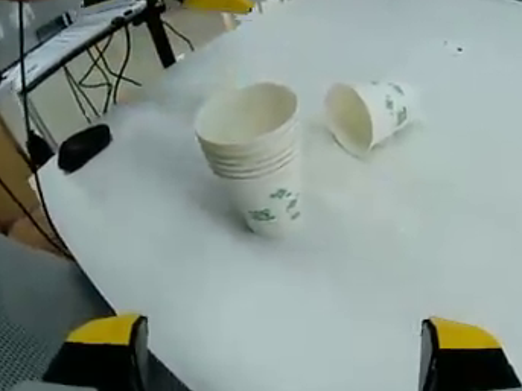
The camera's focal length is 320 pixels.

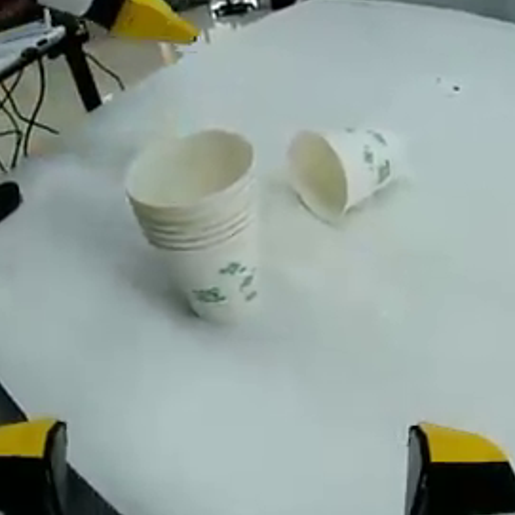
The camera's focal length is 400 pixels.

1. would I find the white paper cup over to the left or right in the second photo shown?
right
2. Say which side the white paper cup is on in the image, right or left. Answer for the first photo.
right
